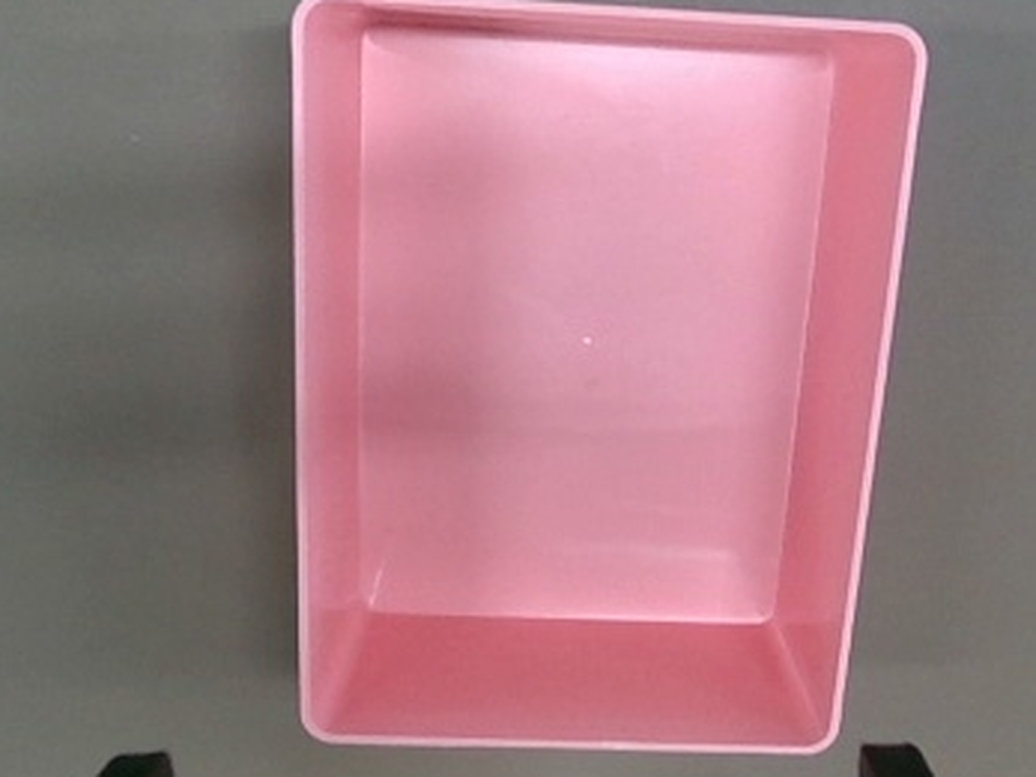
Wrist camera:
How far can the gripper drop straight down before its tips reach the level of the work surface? approximately 40.5 centimeters
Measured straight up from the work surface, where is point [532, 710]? approximately 7.6 centimeters
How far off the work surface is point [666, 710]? approximately 7.3 centimeters
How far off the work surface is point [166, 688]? approximately 0.0 centimeters
